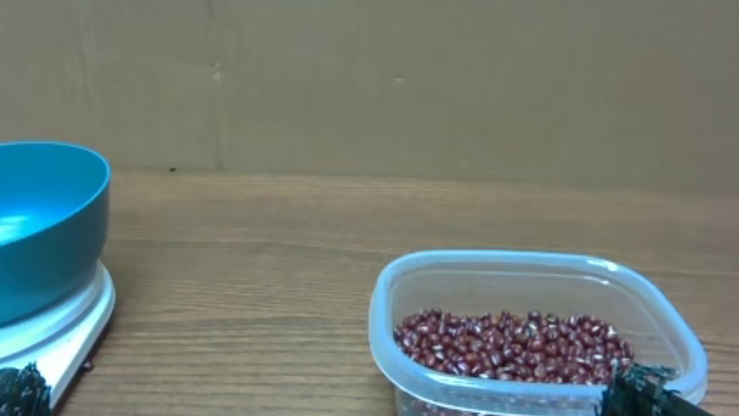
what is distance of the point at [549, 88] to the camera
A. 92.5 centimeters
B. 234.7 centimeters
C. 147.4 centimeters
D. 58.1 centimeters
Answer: D. 58.1 centimeters
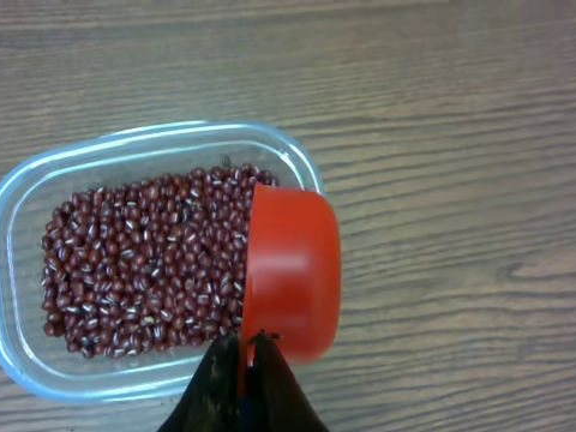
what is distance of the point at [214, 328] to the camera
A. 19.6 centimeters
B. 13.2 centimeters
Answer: A. 19.6 centimeters
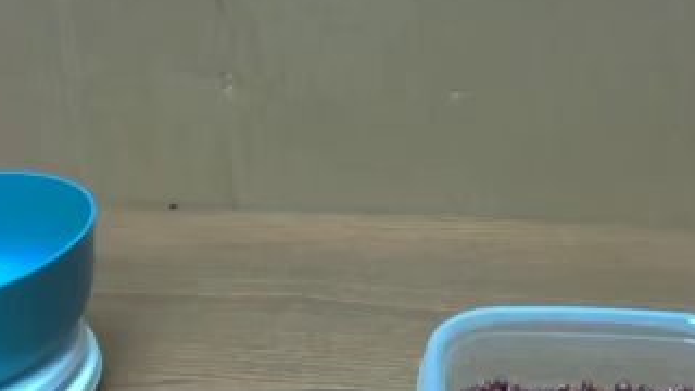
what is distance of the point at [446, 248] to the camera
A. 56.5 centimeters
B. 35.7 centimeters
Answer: A. 56.5 centimeters
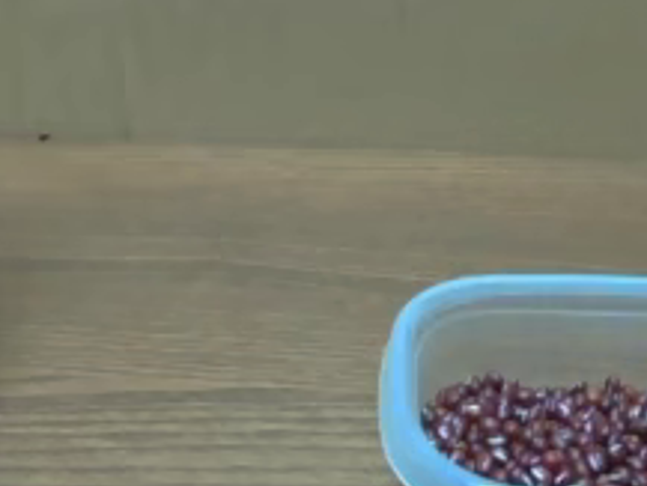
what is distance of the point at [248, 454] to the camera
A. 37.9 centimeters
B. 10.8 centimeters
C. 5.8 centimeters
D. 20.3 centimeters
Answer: A. 37.9 centimeters
